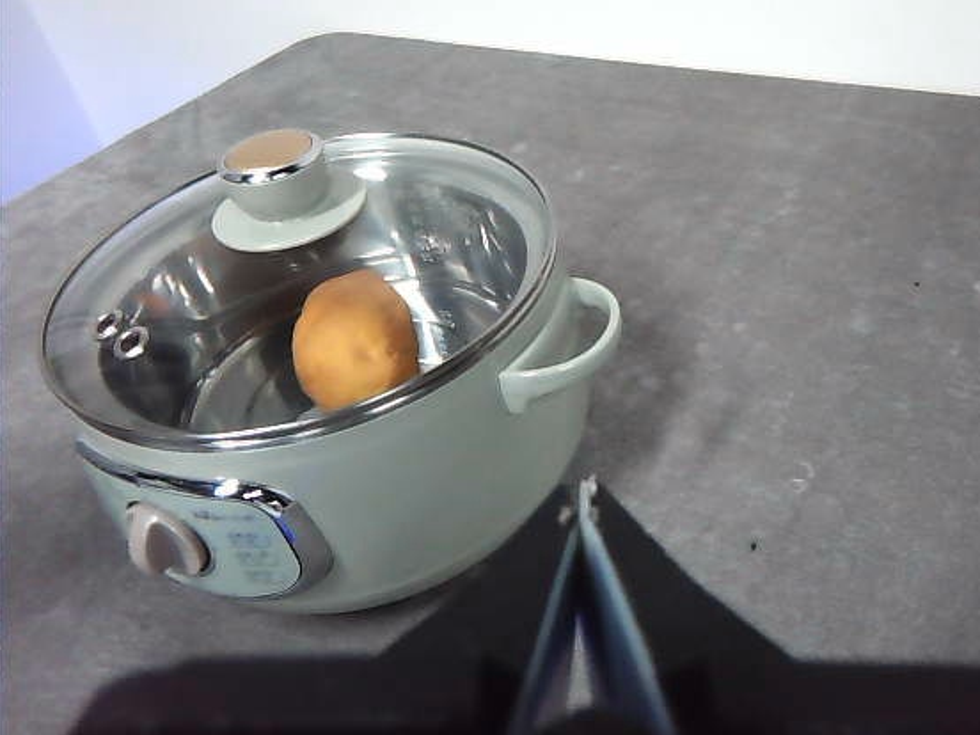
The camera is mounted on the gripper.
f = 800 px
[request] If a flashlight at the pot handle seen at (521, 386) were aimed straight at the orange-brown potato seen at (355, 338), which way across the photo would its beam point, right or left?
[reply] left
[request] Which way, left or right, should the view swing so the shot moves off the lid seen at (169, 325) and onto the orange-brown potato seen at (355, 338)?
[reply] right
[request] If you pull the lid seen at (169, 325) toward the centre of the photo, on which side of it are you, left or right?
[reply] right
